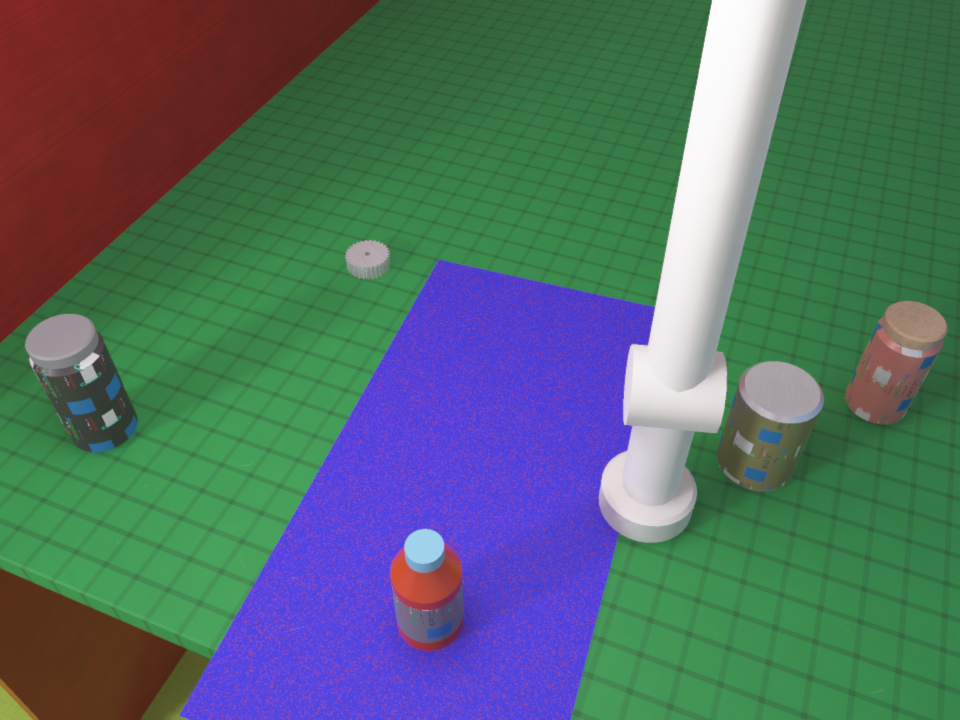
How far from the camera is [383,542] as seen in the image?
793 mm

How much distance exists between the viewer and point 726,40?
1.624 ft

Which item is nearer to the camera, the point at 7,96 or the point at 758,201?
the point at 7,96

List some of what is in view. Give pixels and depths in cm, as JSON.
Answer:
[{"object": "can", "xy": [769, 425], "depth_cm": 76.3}, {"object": "jar", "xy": [81, 382], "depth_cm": 79.0}]

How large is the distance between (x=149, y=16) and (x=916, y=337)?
3.021 feet

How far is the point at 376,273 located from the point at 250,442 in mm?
272

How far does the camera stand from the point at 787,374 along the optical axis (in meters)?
0.789

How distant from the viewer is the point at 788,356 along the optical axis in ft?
3.140

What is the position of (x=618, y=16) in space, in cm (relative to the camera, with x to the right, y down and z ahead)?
(24.2, -60.1, 152.4)

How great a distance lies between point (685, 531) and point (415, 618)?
0.892 feet

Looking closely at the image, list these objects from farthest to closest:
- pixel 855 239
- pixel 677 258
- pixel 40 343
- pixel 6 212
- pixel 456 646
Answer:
pixel 855 239 → pixel 6 212 → pixel 40 343 → pixel 456 646 → pixel 677 258

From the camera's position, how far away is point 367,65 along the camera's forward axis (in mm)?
1403

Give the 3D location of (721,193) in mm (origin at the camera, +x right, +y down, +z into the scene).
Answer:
(153, -106, 552)

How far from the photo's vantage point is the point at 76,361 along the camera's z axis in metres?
0.777

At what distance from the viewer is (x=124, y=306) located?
1.011 metres

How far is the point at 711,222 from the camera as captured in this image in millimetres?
568

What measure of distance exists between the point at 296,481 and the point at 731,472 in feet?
1.370

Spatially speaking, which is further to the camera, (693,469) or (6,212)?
(6,212)
